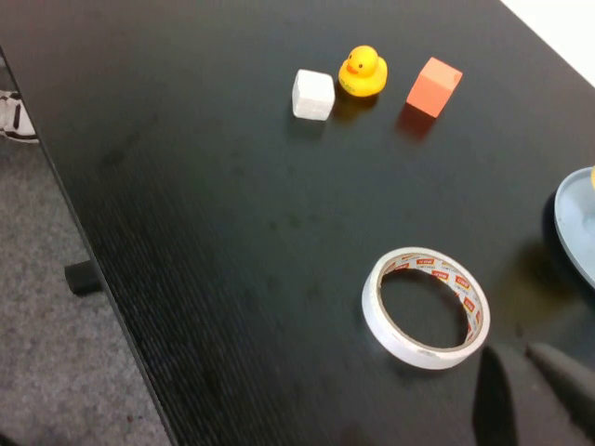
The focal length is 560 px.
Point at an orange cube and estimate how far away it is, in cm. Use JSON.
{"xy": [434, 85], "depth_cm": 51.1}
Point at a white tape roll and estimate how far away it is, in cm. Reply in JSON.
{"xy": [425, 308], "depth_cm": 40.5}
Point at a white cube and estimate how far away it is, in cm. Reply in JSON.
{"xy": [313, 93], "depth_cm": 47.4}
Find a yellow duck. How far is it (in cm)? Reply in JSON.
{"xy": [362, 71], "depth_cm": 50.1}
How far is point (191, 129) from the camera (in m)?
0.453
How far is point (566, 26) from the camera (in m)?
0.677
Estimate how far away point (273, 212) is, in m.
0.424
